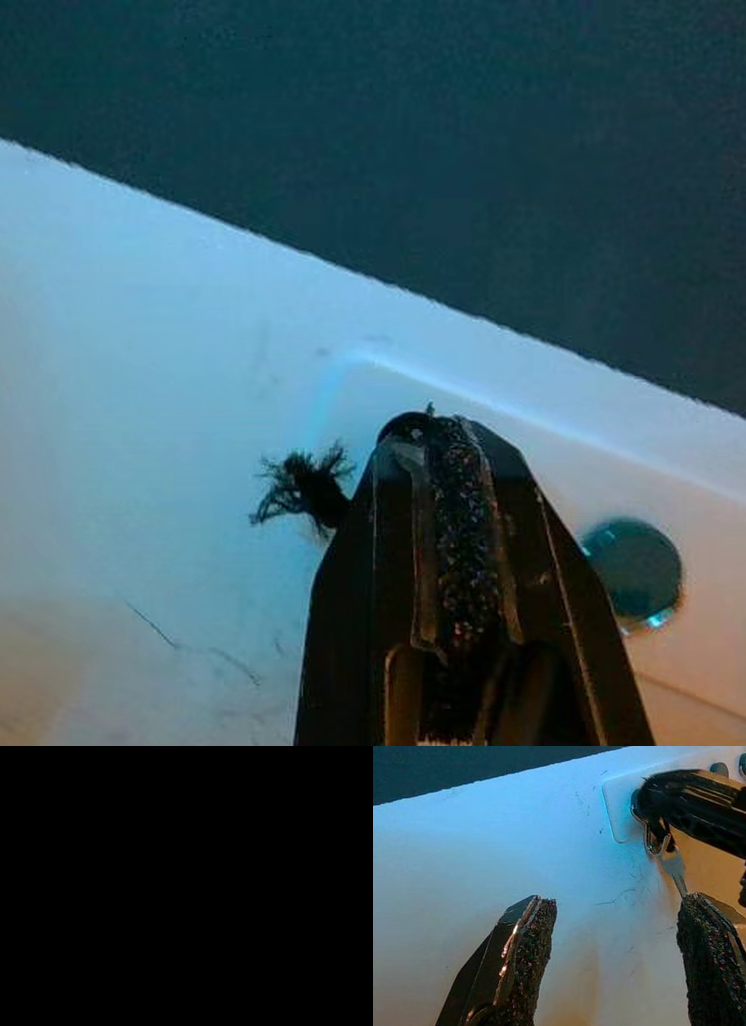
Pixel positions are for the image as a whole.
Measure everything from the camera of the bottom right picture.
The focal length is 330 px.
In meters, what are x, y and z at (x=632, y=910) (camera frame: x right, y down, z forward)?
(0.045, 0.015, 0.202)

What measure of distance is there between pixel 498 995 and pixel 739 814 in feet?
0.463

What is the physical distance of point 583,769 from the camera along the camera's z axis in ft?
0.579

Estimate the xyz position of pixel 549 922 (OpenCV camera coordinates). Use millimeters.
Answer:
(-3, 12, 107)

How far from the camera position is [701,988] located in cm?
8.3

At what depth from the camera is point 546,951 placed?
103 millimetres

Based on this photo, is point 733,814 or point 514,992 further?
point 733,814

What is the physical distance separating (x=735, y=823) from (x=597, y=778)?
0.076 meters

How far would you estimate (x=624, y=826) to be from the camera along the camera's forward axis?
192mm

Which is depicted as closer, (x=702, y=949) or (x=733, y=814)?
(x=702, y=949)

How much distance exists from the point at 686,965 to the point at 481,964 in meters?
0.058

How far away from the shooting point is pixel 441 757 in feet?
0.492

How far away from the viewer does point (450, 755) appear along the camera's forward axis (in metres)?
0.151

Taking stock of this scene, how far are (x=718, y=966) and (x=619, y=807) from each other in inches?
5.21

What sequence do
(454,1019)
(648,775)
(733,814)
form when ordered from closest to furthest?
(454,1019)
(733,814)
(648,775)

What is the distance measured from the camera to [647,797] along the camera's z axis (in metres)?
0.176

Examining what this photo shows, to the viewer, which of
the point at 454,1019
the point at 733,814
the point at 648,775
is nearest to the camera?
the point at 454,1019

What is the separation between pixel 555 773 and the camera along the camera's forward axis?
169 millimetres

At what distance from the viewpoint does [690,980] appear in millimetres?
92

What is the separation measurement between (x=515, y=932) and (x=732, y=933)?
53mm

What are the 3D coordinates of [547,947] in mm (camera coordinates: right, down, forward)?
(-4, 19, 103)

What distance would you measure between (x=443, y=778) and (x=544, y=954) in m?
0.099
